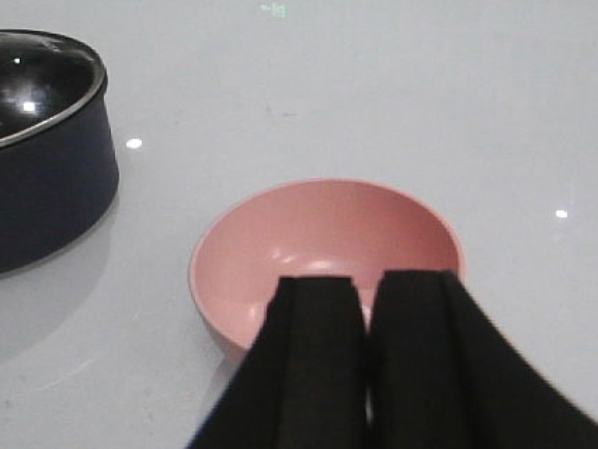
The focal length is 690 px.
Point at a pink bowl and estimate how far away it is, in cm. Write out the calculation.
Location: (360, 230)
Endpoints: (193, 293), (438, 216)
Span in pixels = √((438 − 193)² + (293 − 216)²) = 257 px
Physical span ≈ 14.1 cm
Depth = focal length × physical span / span in pixels = 690 × 14.1 / 257 = 37.9 cm
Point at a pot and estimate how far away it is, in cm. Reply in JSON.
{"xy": [10, 153], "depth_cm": 38.0}
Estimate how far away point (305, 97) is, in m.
0.615
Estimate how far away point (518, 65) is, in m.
0.668
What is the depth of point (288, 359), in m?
0.087
